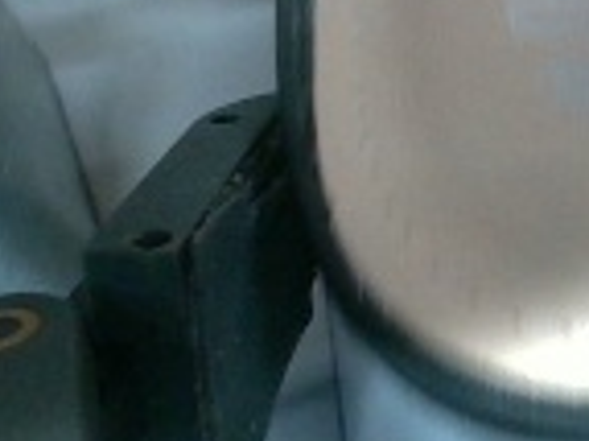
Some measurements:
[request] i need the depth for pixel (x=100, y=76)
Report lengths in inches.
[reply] 5.8 in.
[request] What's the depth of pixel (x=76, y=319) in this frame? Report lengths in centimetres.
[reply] 7.6 cm.
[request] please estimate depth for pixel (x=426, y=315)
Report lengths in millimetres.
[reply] 66 mm.
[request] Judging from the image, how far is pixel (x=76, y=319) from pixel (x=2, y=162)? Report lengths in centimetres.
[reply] 3.4 cm.
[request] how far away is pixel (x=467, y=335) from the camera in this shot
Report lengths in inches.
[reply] 2.5 in.
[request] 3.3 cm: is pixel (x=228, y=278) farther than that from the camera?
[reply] Yep.
